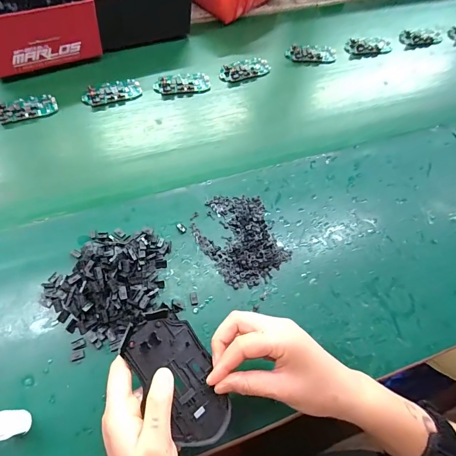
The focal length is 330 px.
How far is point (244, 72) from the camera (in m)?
0.594
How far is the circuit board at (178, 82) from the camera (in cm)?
57.1
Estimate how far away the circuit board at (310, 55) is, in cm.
63.5
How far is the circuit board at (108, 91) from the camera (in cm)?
54.6
